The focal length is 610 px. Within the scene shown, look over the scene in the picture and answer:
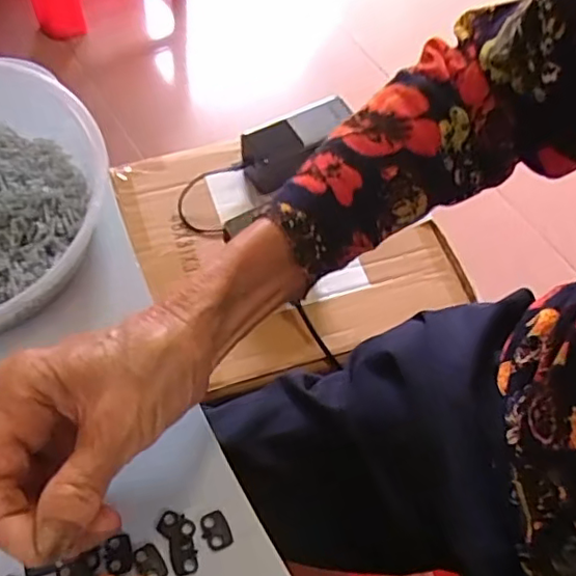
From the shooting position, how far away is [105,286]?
0.360 metres

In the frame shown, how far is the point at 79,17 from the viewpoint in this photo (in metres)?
1.606

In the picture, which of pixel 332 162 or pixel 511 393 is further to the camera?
pixel 511 393

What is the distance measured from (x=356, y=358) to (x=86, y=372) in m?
0.302

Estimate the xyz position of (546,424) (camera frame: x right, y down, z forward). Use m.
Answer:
(0.144, 0.077, 0.334)

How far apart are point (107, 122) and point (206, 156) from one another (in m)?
0.997

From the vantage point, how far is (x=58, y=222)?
358 millimetres

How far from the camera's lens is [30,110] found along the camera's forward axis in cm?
40.1

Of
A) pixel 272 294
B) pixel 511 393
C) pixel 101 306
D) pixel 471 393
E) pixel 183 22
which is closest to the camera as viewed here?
pixel 272 294

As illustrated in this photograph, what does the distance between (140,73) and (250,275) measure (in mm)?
1486

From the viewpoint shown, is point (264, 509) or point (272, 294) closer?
point (272, 294)

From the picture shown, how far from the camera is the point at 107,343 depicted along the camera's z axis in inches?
10.11

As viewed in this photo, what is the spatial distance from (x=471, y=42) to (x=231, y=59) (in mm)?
1703

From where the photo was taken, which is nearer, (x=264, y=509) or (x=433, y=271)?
(x=264, y=509)

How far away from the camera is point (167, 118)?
178.4 cm

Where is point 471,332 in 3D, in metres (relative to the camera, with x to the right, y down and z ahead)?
(0.148, 0.037, 0.494)

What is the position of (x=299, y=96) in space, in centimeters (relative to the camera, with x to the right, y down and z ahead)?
(4.1, -66.9, 227.3)

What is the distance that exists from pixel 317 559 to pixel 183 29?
151.6 centimetres

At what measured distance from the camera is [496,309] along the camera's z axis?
0.506m

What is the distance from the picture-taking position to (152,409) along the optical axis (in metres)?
0.246

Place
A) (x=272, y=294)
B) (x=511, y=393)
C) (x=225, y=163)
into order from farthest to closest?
(x=225, y=163), (x=511, y=393), (x=272, y=294)

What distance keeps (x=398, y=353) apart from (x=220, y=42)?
5.328 ft

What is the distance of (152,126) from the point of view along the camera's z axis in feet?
5.733
